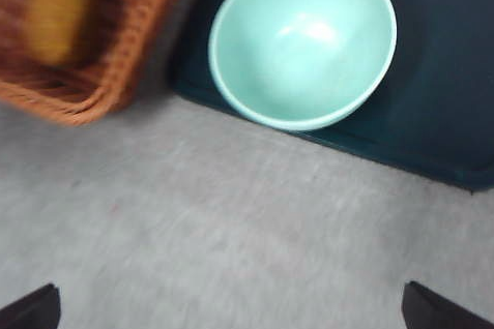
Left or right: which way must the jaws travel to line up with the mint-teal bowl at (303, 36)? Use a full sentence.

From the hand's current position, the mint-teal bowl at (303, 36) is to the right.

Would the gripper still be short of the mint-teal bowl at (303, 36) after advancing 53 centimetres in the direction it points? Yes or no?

no

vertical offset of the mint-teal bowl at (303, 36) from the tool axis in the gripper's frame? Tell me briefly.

It's 5.0 centimetres up.

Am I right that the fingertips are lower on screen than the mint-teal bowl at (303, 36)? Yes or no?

Yes.

